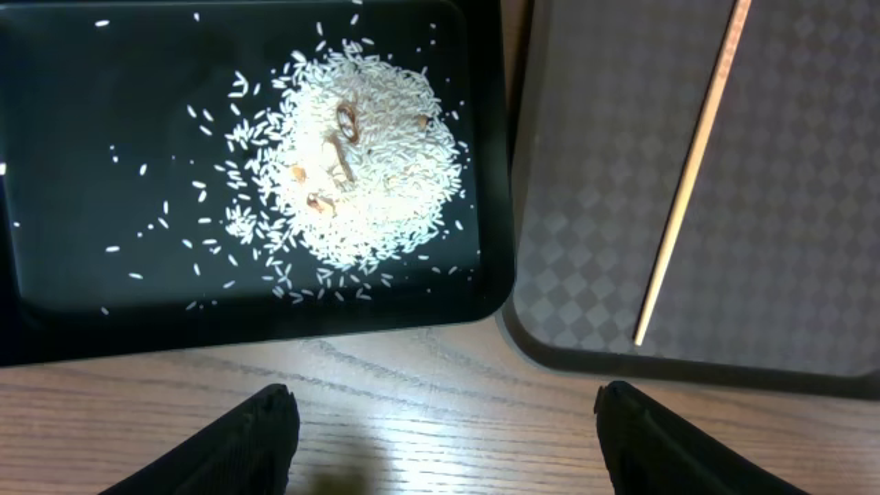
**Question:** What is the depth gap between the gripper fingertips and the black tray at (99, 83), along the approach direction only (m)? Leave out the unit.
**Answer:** 0.180

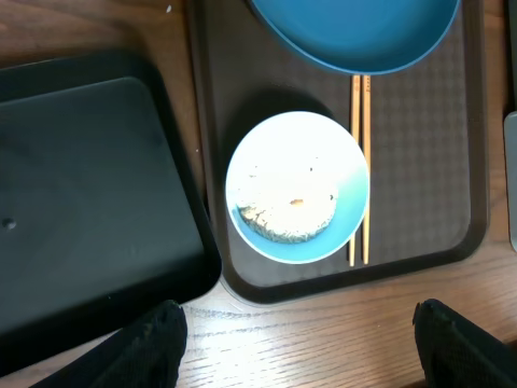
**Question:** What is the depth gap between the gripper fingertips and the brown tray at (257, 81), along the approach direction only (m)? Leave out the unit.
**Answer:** 0.251

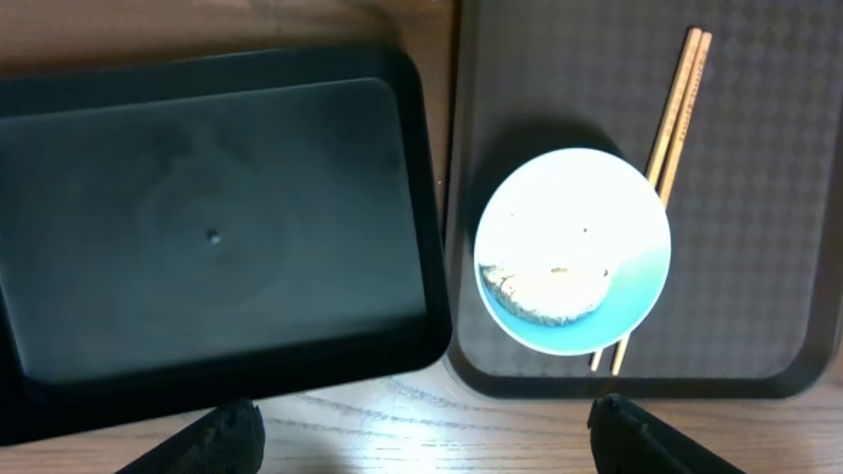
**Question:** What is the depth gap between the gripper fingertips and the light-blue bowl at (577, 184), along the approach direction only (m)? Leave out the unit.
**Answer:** 0.206

